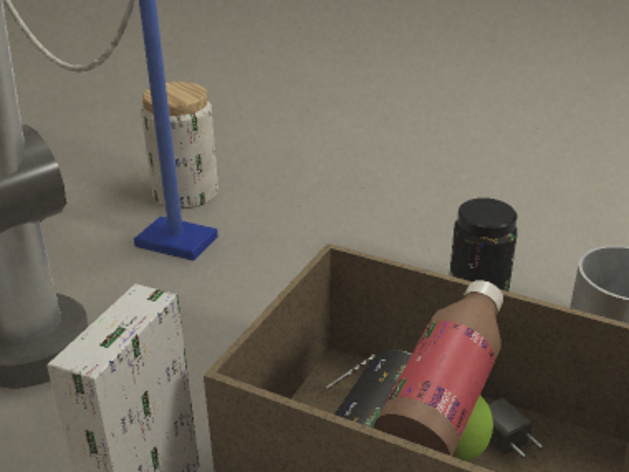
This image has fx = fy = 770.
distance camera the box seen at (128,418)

529 mm

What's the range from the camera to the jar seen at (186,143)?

962 mm

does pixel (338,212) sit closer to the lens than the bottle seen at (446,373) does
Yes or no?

no

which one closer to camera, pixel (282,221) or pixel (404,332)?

pixel (404,332)

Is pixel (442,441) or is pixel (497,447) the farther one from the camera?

pixel (497,447)

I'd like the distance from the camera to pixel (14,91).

626 mm

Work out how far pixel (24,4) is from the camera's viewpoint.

1840 mm

